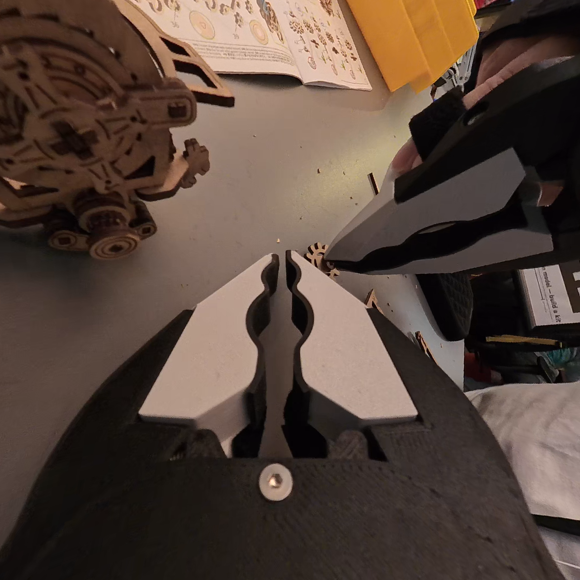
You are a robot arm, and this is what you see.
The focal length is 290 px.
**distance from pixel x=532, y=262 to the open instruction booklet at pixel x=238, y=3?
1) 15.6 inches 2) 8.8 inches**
2)

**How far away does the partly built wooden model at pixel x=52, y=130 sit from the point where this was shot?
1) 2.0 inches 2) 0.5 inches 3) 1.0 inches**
1)

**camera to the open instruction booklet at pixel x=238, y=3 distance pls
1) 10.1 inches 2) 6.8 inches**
2)

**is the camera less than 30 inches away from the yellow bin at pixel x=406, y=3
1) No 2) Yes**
2)

